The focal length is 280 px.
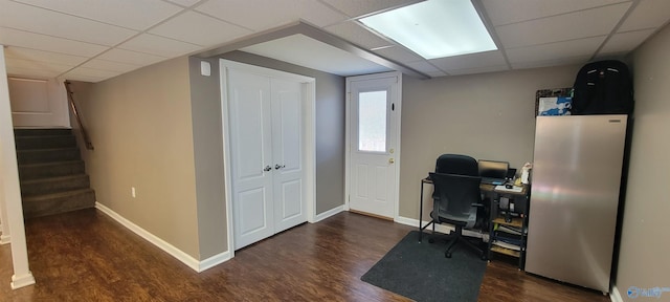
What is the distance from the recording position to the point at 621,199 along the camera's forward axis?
240 cm

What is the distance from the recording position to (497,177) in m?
3.30

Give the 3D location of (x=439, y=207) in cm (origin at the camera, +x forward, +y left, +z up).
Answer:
(322, -119, -64)

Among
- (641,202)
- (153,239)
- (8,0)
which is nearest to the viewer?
(8,0)

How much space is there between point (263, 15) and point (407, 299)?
93.6 inches

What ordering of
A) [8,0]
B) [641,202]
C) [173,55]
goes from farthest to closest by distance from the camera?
1. [173,55]
2. [641,202]
3. [8,0]

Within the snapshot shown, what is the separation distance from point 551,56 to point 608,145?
34.9 inches

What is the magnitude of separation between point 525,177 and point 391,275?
1.69 meters

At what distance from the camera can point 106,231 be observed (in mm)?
3814

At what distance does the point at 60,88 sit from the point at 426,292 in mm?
7239

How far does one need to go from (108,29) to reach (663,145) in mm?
3636

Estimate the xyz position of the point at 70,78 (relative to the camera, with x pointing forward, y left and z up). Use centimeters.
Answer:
(395, 370, 102)

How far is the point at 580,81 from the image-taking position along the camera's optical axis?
2.57 meters

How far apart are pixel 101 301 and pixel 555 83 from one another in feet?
15.5

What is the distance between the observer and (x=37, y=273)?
274 centimetres

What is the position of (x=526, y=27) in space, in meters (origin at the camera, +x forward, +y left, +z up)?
(1.82, -1.23, 0.79)

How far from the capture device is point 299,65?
3635 millimetres

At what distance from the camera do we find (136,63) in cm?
294

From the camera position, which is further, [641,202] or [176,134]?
[176,134]

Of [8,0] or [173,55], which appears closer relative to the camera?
[8,0]

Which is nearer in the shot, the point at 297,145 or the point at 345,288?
the point at 345,288

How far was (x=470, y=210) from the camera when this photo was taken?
304 centimetres

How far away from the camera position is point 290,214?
154 inches
